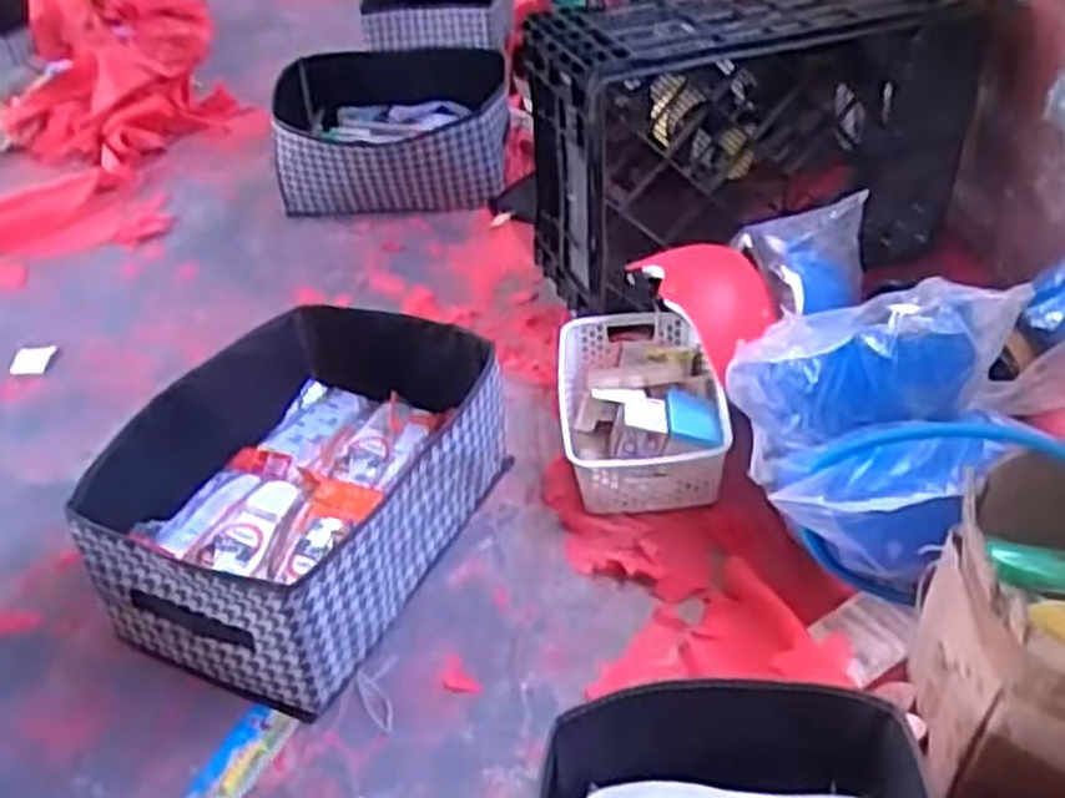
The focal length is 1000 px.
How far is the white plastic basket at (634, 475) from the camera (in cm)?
127.1
